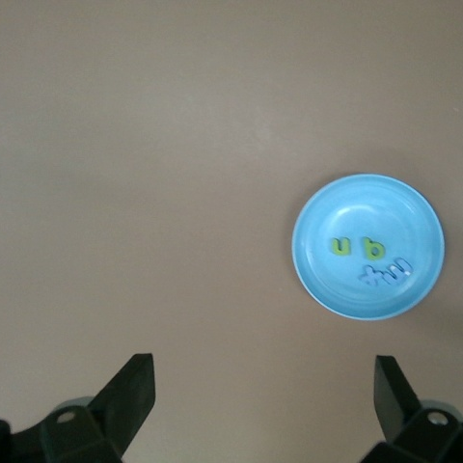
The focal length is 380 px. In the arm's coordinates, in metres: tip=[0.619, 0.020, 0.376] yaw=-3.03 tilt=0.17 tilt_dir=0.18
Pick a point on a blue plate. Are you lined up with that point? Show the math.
Blue plate: pixel (361, 204)
Where the gripper would land: (325, 252)
Gap right in the picture: about 0.050 m
Gap up in the picture: about 0.067 m
Picture right, in the arm's axes = (cos(yaw), sin(yaw)) = (cos(-3.03), sin(-3.03)) = (-0.994, -0.111)
Picture up, in the arm's axes = (-sin(yaw), cos(yaw)) = (0.111, -0.994)
Move = gap right * picture right + gap up * picture up = 0.050 * (-0.994, -0.111) + 0.067 * (0.111, -0.994) = (-0.042, -0.072) m
Target = tip + move = (0.619, 0.020) + (-0.042, -0.072) = (0.577, -0.052) m
Length of the move = sqrt((-0.042)^2 + (-0.072)^2) = 0.083 m
Lined up (within 0.02 m)? 0.083 >= 0.02, so no
